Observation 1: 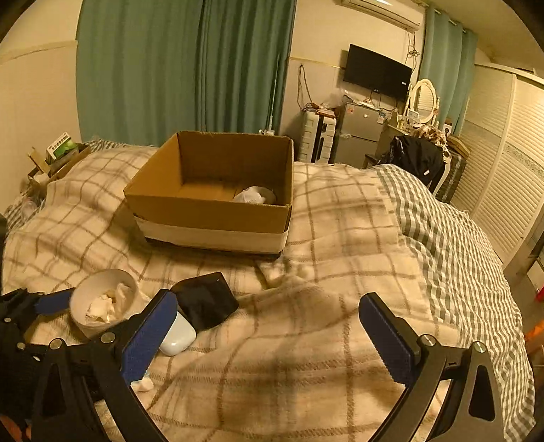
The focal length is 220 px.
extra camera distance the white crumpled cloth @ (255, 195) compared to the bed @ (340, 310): 15.6 cm
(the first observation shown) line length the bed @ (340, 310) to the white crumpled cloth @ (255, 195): 20.7 cm
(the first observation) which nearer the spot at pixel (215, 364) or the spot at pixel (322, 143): the spot at pixel (215, 364)
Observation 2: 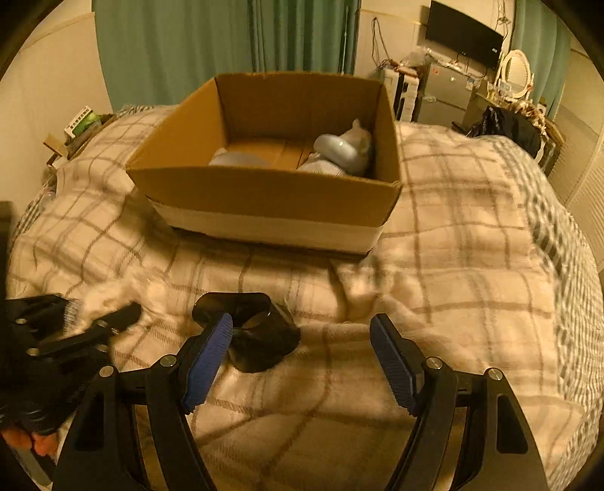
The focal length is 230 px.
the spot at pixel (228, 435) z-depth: 11.2 cm
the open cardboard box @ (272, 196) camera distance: 15.1 cm
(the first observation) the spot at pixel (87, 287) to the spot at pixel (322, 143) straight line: 193.4 cm
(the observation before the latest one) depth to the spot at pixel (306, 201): 37.9 cm
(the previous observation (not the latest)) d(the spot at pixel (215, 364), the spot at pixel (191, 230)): 17.0 cm
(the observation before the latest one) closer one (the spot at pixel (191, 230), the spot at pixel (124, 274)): the spot at pixel (124, 274)
